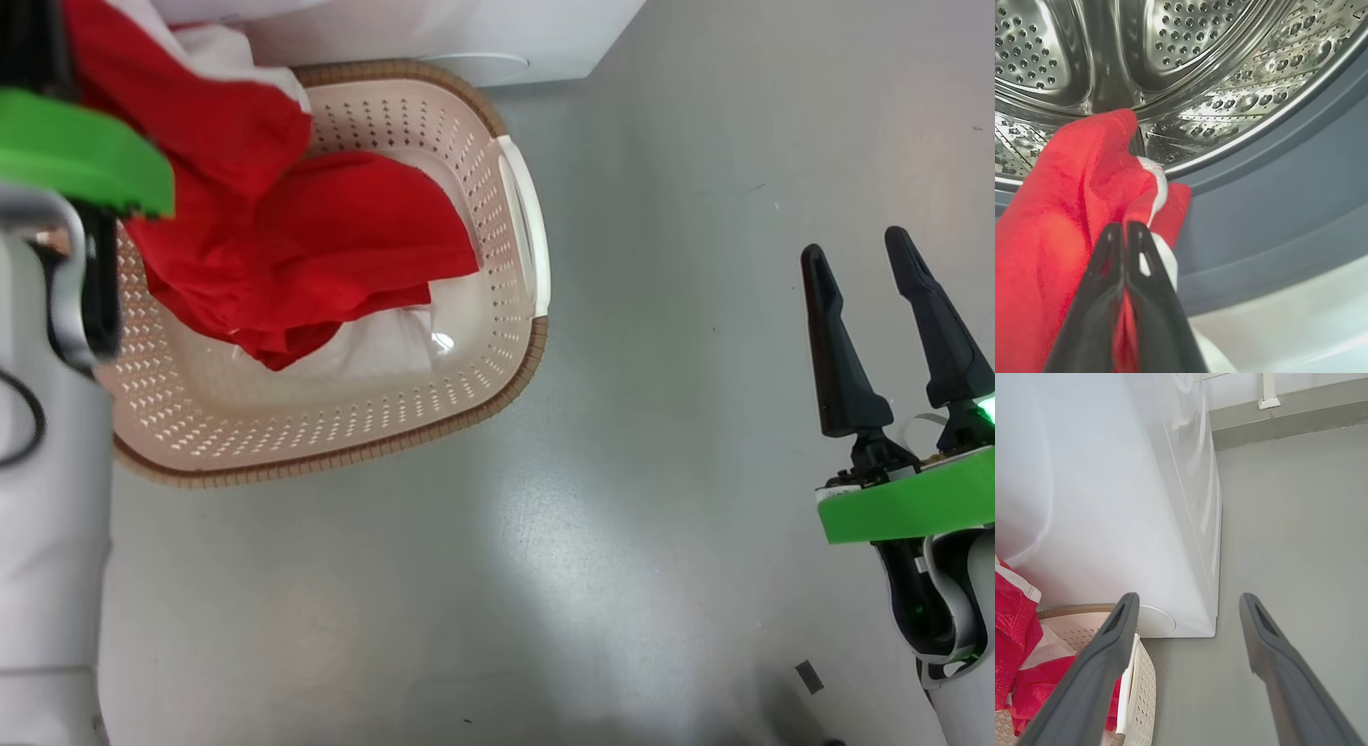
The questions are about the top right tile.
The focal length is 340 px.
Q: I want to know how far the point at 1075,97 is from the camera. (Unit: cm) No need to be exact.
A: around 39 cm
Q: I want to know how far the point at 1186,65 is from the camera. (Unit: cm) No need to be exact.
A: around 40 cm
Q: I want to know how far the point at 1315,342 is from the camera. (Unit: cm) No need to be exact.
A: around 16 cm
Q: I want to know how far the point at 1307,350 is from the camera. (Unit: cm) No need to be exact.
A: around 16 cm
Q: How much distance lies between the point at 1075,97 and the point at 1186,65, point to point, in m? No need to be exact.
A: around 0.14 m
